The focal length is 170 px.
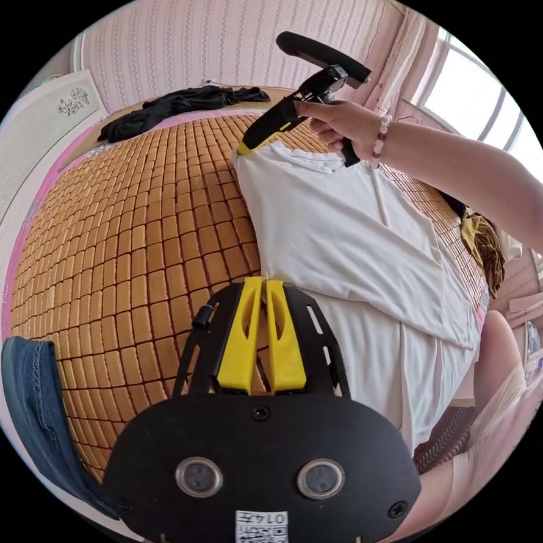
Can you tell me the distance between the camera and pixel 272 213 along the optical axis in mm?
222

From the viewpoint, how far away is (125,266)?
0.171m

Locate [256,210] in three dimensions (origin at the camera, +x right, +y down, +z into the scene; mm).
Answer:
(-20, -82, 221)

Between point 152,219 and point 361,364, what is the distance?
0.326m

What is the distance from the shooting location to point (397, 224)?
28.4cm

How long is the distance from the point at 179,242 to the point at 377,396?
30.6 centimetres

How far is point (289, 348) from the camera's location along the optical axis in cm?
7.3

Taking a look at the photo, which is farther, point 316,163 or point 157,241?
point 316,163

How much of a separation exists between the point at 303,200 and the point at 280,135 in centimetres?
28.5

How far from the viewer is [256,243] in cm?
20.9

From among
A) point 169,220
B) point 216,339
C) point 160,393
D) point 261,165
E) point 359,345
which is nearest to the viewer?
point 216,339

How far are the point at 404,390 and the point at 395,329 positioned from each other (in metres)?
0.085

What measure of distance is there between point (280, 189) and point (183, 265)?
0.179m

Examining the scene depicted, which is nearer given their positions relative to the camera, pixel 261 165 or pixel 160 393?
pixel 160 393

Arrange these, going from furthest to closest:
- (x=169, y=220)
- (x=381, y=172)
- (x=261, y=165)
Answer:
1. (x=381, y=172)
2. (x=261, y=165)
3. (x=169, y=220)

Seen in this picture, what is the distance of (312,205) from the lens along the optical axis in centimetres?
24.7

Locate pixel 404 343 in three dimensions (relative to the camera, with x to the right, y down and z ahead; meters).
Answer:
(0.176, 0.093, 0.174)

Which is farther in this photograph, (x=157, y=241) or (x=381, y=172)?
(x=381, y=172)

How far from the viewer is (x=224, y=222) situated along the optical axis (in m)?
0.215

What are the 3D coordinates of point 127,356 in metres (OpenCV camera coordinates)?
(-0.152, 0.088, 0.128)

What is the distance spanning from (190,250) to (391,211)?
0.383 metres

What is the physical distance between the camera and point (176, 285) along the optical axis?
172 millimetres

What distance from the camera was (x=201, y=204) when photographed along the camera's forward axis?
0.226 metres
